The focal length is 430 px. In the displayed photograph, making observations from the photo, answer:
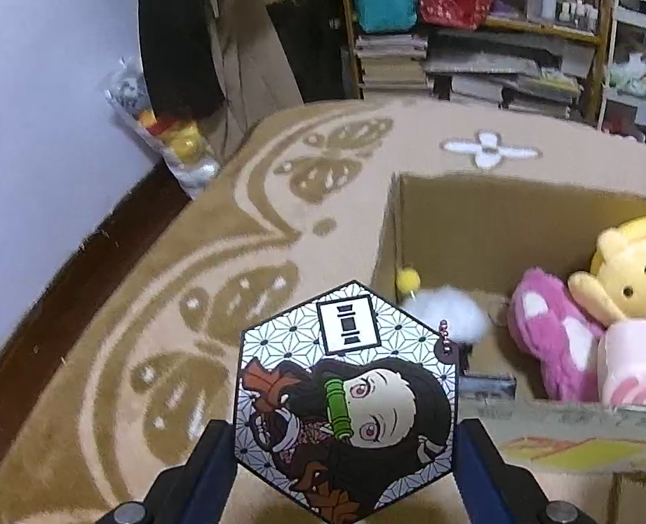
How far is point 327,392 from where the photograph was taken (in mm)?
114

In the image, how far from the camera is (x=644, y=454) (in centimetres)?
17.8

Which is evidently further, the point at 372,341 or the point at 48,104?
the point at 48,104

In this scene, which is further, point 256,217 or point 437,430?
point 256,217

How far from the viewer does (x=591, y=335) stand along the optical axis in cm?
23.1

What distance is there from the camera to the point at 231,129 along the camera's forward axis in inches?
46.19

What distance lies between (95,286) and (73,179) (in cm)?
31.4

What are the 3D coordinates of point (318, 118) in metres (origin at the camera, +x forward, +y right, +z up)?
(0.613, -0.008, 0.211)

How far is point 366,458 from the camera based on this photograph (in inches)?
4.18

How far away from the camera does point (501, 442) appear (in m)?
0.192

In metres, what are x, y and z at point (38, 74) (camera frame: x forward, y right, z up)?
(0.824, -0.696, 0.485)

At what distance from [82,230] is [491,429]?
3.954 ft

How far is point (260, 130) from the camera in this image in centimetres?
62.8

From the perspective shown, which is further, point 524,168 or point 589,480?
point 524,168

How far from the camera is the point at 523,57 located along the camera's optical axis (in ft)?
3.360

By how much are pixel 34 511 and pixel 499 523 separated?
35.3 centimetres

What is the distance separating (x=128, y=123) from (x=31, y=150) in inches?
12.89

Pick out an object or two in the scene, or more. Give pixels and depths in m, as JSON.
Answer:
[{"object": "pink plush", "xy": [551, 335], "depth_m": 0.231}, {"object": "white pompom toy", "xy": [452, 315], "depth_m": 0.257}, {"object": "open cardboard box", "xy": [623, 422], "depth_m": 0.152}, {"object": "flat hexagonal character badge", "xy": [343, 402], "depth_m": 0.113}]
